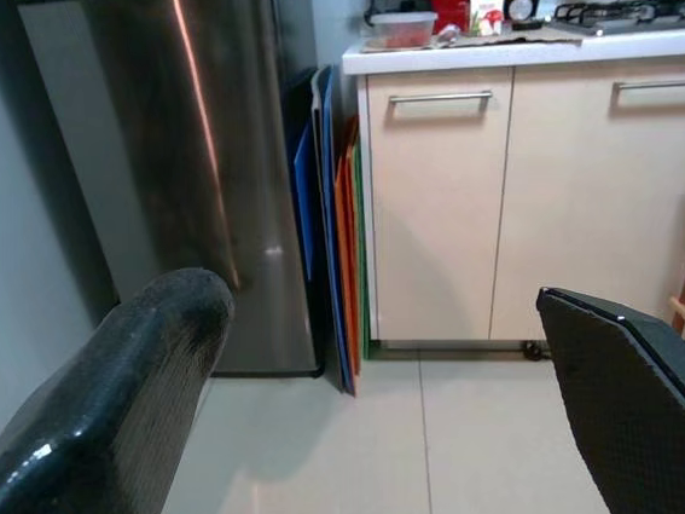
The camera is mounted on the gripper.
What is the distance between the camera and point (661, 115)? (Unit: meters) About 0.889 m.
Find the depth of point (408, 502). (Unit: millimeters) About 915 mm.
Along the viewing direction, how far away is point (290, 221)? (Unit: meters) About 0.985 m.
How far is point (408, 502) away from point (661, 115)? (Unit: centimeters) About 84.4 cm.
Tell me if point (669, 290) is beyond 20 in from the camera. Yes.
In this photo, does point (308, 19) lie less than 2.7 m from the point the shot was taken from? Yes.
